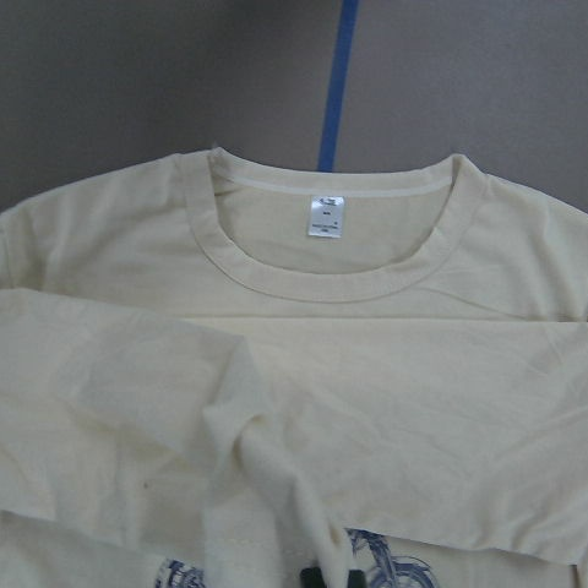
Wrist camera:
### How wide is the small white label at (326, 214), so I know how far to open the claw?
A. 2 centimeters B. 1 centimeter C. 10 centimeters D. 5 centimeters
A. 2 centimeters

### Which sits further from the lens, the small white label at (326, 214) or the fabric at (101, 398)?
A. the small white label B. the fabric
A. the small white label

